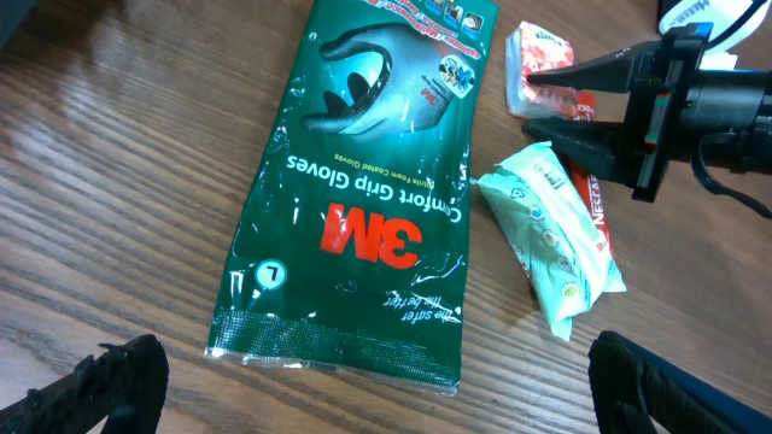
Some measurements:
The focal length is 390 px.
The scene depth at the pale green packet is 0.25 m.
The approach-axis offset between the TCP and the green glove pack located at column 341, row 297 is 0.10 m.
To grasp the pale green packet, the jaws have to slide right.
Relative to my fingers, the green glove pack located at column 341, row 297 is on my left.
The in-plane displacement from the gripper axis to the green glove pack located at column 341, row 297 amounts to 0.02 m left and 0.06 m down.
